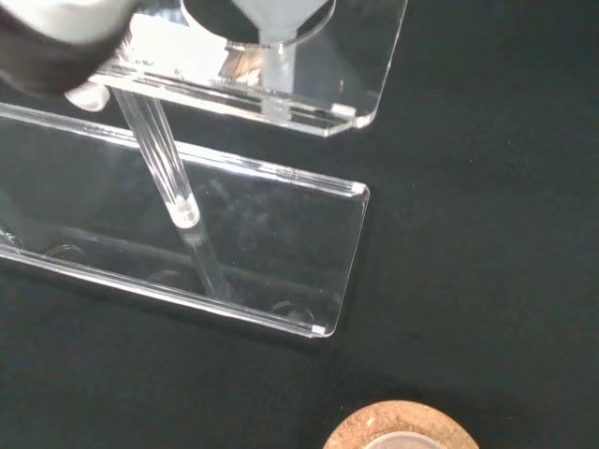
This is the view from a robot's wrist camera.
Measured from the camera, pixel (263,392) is 29.5 cm away.
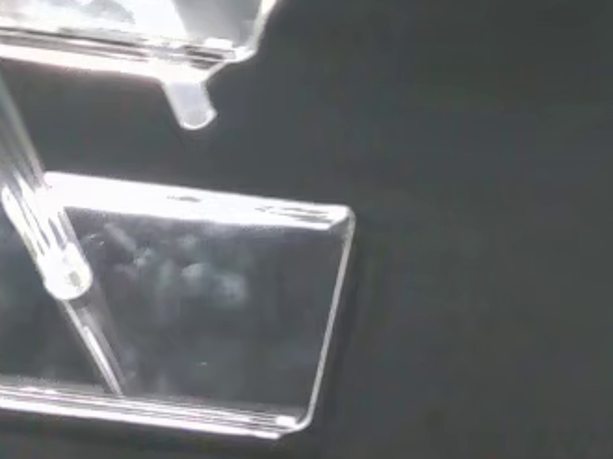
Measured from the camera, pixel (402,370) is 41.1 cm away.
